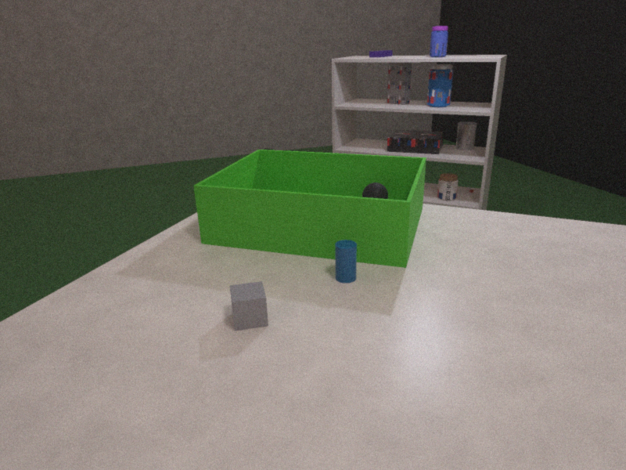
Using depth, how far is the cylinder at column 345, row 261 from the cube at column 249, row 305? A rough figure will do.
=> 184 millimetres
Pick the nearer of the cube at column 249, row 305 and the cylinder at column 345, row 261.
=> The cube
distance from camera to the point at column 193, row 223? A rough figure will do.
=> 1005 millimetres
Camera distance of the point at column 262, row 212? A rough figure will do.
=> 834 millimetres
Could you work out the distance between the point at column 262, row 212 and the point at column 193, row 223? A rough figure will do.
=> 241 millimetres
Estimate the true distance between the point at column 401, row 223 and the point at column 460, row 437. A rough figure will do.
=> 376 millimetres
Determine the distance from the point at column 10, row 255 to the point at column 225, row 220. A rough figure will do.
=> 2035 millimetres
